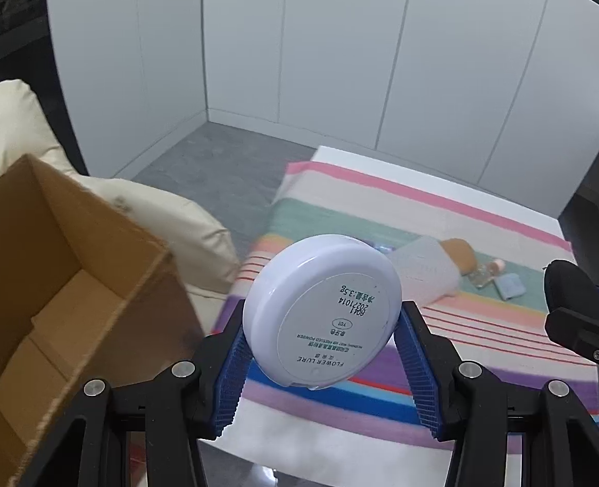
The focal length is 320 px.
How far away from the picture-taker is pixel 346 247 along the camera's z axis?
9.3 cm

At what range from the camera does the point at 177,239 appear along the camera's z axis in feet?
1.256

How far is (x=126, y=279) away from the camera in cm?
33.1

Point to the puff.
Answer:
[458,256]

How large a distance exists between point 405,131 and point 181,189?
0.930 meters

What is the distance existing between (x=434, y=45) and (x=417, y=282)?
3.114 ft

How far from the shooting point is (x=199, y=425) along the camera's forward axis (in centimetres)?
6.4

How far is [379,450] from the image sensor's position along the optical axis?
0.264 m

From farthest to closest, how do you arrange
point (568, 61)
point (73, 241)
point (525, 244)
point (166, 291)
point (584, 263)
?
1. point (584, 263)
2. point (568, 61)
3. point (525, 244)
4. point (73, 241)
5. point (166, 291)

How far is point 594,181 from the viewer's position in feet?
4.124

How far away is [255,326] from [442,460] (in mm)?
306

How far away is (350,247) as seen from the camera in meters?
0.094

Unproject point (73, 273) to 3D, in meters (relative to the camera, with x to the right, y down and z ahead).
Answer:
(-0.357, 0.052, 0.404)

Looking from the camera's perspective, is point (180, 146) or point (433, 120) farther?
point (180, 146)

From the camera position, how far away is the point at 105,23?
732mm

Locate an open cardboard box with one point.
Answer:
(33, 292)

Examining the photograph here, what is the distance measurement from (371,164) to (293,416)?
1.504 feet

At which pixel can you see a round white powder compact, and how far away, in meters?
[321,311], 0.092 meters

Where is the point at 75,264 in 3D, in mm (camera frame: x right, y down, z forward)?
(-351, 37, 402)

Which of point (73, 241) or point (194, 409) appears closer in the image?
point (194, 409)
